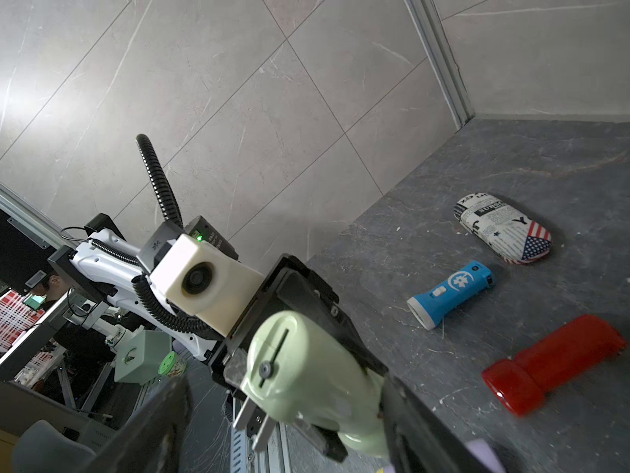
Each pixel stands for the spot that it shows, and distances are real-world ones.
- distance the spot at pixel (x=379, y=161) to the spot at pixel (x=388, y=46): 10.2 inches
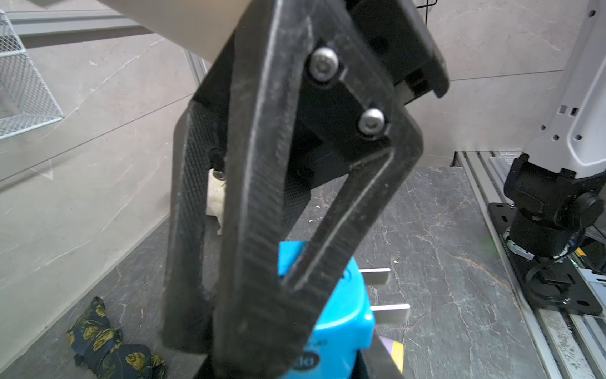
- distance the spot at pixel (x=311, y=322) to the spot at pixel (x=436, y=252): 17.0 inches
